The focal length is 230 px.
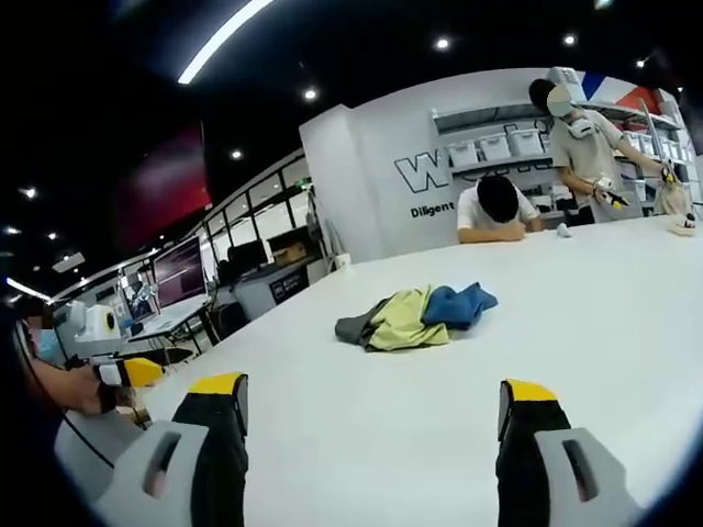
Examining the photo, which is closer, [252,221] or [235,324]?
[235,324]

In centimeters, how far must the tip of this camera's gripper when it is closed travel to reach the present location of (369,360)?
25.9

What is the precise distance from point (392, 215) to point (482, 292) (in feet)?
8.887

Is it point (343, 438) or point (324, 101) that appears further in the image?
point (324, 101)

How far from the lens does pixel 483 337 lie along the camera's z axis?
32.9 cm

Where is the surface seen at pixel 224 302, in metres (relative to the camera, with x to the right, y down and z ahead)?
(-1.793, 0.361, 2.576)

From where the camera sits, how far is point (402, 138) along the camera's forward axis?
2614 millimetres

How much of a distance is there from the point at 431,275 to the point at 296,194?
13.046 feet

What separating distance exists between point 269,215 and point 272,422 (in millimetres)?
4799

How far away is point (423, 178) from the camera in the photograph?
2.698 meters

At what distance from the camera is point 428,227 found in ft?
9.363

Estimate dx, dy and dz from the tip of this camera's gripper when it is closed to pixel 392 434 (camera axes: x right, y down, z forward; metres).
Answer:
(0.019, 0.119, 0.080)

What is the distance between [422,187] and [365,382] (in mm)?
2831

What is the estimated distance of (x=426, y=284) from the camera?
25.85 inches

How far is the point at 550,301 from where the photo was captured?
1.112 feet

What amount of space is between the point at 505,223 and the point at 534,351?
967 millimetres

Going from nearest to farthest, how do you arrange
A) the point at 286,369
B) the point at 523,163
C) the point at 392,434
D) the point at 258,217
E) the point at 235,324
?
the point at 392,434
the point at 286,369
the point at 523,163
the point at 235,324
the point at 258,217

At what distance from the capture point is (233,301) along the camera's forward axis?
8.237 feet

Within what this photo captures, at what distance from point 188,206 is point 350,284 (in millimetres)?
687

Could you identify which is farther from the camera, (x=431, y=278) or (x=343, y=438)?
(x=431, y=278)

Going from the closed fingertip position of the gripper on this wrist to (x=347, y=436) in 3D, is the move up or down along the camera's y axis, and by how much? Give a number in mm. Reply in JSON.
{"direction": "down", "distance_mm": 131}

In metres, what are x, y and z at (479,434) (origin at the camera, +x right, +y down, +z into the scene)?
(0.114, 0.159, 0.169)

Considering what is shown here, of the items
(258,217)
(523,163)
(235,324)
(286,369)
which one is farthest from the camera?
(258,217)

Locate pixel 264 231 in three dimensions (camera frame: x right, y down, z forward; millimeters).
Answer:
(-2151, -928, 4595)

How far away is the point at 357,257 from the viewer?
3039 mm

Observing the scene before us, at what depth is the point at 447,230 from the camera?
276.6 centimetres

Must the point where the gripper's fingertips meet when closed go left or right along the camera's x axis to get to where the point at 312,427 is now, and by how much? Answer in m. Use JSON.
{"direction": "left", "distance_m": 0.077}
